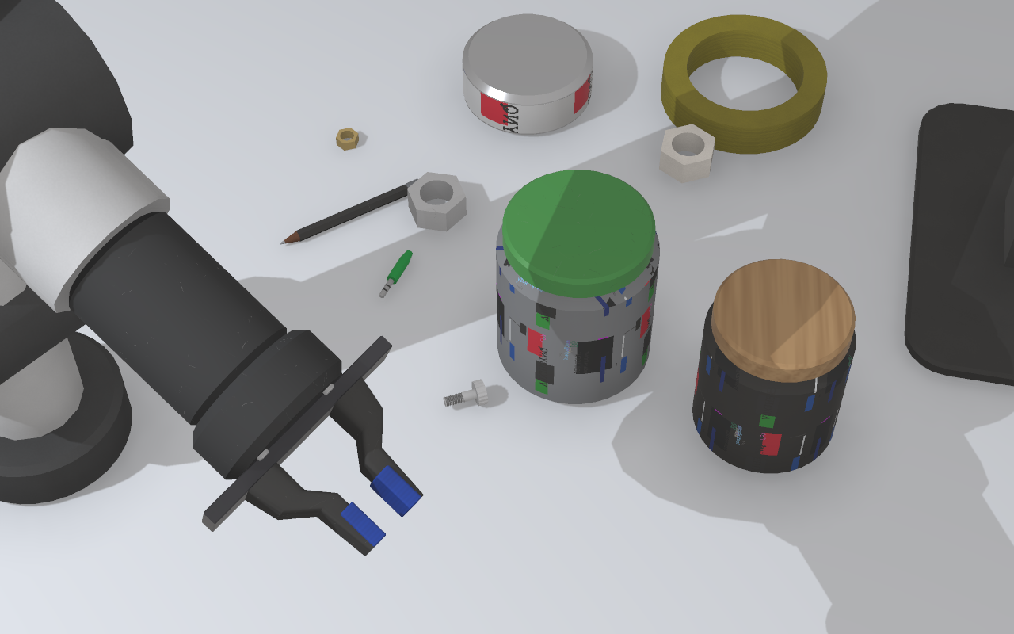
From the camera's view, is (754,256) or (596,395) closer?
(596,395)

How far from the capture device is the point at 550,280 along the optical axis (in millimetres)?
869

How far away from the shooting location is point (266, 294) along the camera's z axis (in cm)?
100.2

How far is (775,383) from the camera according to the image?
2.813 feet

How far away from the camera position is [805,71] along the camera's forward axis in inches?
42.74

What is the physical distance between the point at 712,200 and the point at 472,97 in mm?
169

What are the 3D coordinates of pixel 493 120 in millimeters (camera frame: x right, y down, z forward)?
(-9, -127, 1078)

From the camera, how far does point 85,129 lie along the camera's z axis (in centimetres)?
61.2

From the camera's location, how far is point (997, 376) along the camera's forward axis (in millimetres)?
953

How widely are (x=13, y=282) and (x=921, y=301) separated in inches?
20.26

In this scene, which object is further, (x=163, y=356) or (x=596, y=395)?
(x=596, y=395)

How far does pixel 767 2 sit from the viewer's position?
116.3 centimetres

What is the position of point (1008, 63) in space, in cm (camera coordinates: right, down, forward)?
(33.8, -17.0, 112.4)

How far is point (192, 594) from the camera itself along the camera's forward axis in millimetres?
877

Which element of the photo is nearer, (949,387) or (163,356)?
(163,356)

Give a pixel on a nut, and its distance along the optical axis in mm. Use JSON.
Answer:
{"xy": [687, 143], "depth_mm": 1069}

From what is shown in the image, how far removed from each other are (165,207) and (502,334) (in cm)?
33.9

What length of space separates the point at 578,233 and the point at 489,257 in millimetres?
143
